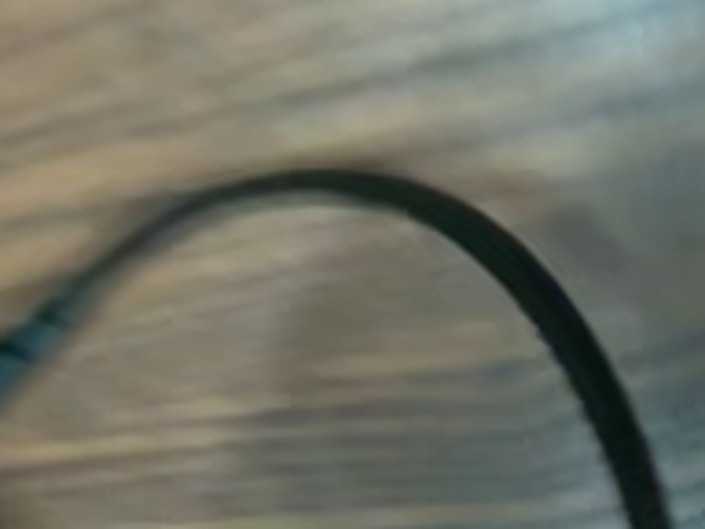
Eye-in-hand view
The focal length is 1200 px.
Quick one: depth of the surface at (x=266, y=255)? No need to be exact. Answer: Approximately 16 cm.
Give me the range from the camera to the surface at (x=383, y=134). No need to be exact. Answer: Approximately 15 cm.
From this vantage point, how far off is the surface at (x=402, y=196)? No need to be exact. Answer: Approximately 15 cm.
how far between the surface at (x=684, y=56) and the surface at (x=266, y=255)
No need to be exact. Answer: Approximately 6 cm.
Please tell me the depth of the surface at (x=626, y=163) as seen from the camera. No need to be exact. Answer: Approximately 14 cm.
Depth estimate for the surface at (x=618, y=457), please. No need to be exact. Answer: Approximately 15 cm.
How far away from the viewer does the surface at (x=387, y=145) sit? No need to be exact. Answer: Approximately 15 cm.
